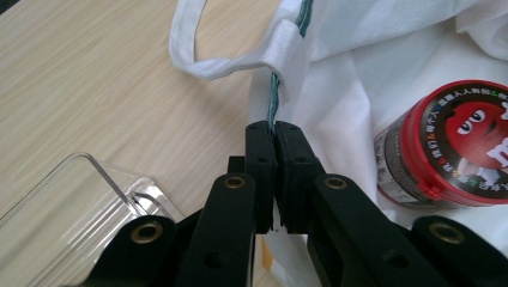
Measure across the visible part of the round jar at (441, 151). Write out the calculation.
True size: about 6.3 cm
Edges: (441, 87), (441, 206)
Size in the image = 206 - 87 = 119 px
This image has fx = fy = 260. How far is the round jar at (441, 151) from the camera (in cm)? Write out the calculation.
Distance from the camera = focal length * true size / size in the image = 260 * 6.3 / 119 = 13.8 cm
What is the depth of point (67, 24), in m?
0.27
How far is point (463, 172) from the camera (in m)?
0.12
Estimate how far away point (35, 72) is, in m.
0.26
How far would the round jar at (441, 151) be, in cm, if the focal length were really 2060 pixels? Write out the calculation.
Distance from the camera = focal length * true size / size in the image = 2060 * 6.3 / 119 = 109.1 cm
